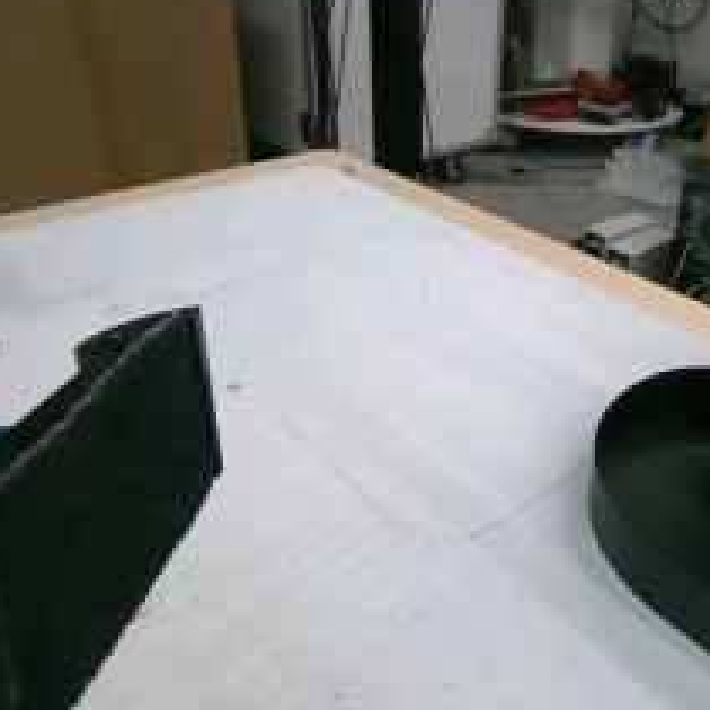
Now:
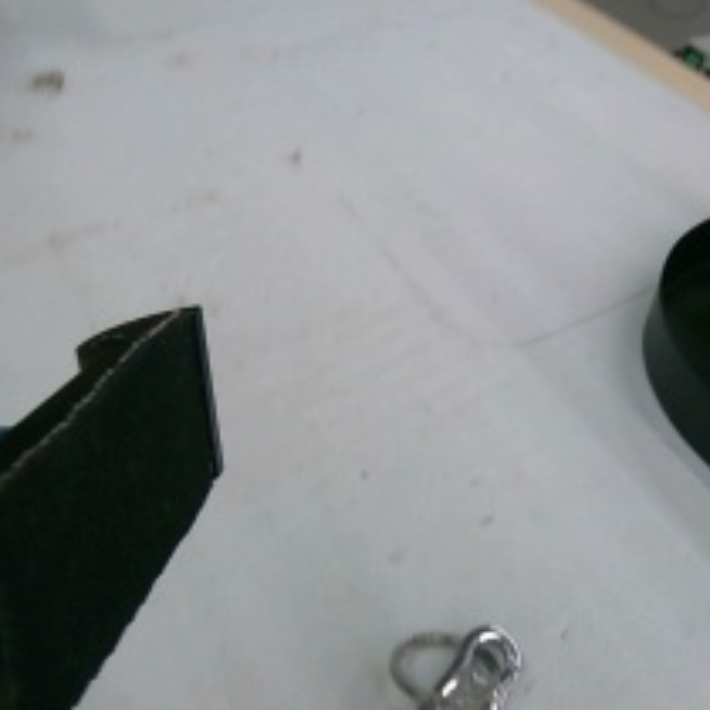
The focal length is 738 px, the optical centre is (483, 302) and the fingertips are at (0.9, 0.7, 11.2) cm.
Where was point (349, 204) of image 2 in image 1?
[291, 424]
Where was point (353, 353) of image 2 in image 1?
[311, 570]
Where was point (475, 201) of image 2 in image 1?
[411, 403]
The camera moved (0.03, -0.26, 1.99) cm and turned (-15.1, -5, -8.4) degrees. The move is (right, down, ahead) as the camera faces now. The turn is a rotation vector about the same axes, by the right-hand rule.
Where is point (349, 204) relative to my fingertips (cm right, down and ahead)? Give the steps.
In image 1: (291, 424)
Lens distortion: small
Corrected for the turn = (291, 424) rotated by (15.1, 5, 8.4) degrees = (358, 204)
Shift in x = 358 − 349 = 9 px, too small to triangulate
Depth by eye ≈ 35.7 cm
Right of the camera = (x − centre x) × depth ÷ focal length = (349 − 483) × 35.7 ÷ 738 = -6.5 cm
Down from the camera = (y − centre y) × depth ÷ focal length = (204 − 302) × 35.7 ÷ 738 = -4.7 cm
Offset = (right, down, depth) − fingertips = (-6.5, -4.7, 35.7) − (0.9, 0.7, 11.2) = (-7.4, -5.4, 24.5) cm
Between the fingers? no
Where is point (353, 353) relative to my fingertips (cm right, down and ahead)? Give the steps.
In image 1: (311, 570)
Lens distortion: small, but there's too little parallax to triangulate reliably
Depth by eye ≈ 28.8 cm
Right of the camera = (x − centre x) × depth ÷ focal length = (353 − 483) × 28.8 ÷ 738 = -5.1 cm
Down from the camera = (y − centre y) × depth ÷ focal length = (353 − 302) × 28.8 ÷ 738 = 2.0 cm
Offset = (right, down, depth) − fingertips = (-5.1, 2.0, 28.8) − (0.9, 0.7, 11.2) = (-6.0, 1.3, 17.6) cm
Between the fingers? no
